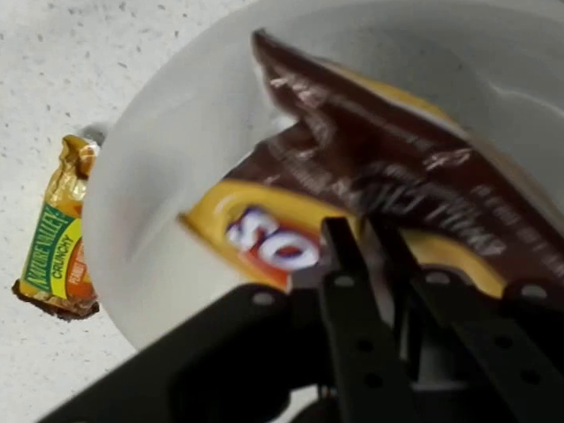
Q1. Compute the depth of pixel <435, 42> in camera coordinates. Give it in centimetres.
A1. Approx. 22 cm

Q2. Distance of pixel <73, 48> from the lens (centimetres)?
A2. Approx. 24 cm

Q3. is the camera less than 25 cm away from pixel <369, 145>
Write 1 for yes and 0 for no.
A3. 1

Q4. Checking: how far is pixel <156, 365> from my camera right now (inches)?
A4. Approx. 4 in

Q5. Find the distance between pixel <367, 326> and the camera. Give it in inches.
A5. Approx. 4 in

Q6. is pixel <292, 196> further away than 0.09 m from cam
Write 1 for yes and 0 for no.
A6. 1

